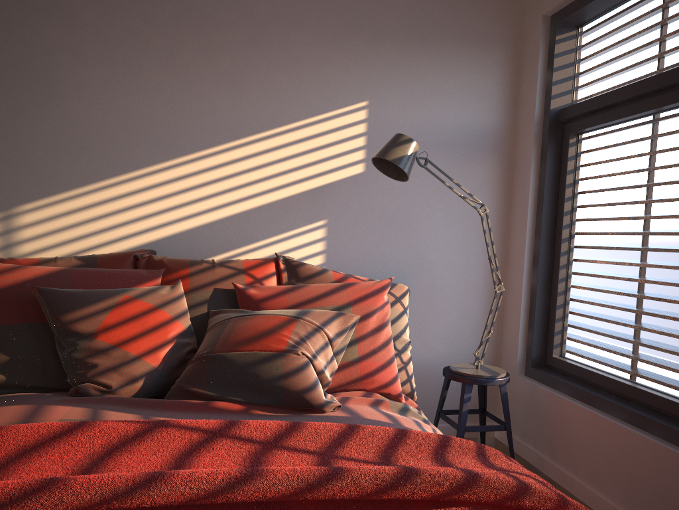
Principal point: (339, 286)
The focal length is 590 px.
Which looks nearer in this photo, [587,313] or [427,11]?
[587,313]

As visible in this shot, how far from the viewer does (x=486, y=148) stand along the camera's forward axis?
3313mm

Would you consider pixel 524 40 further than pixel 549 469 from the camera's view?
Yes

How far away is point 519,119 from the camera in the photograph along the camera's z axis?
3315 mm

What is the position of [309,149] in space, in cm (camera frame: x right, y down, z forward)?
(-16, -73, 311)

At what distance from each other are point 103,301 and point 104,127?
1.07 metres

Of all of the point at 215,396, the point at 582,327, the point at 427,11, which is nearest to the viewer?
the point at 215,396

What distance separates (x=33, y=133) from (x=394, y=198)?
1.84 meters

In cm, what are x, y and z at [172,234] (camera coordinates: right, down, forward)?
(-86, -27, 301)

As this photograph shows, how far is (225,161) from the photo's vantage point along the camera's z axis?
9.94 ft

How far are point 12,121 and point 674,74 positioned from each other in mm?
2936

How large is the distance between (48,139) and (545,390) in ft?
9.05

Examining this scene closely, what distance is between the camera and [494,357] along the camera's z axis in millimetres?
3440

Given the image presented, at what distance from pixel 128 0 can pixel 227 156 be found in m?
0.87

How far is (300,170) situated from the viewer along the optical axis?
3.11 m

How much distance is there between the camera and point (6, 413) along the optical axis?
180 centimetres

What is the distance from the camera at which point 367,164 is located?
125 inches

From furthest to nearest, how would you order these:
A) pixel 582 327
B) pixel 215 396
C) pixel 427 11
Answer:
pixel 427 11 → pixel 582 327 → pixel 215 396

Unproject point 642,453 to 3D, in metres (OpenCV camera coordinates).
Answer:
(1.18, 0.65, 2.29)

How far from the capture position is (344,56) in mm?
3106

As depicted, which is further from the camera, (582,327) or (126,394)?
(582,327)

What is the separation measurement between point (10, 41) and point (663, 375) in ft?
10.8

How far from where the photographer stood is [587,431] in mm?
2637
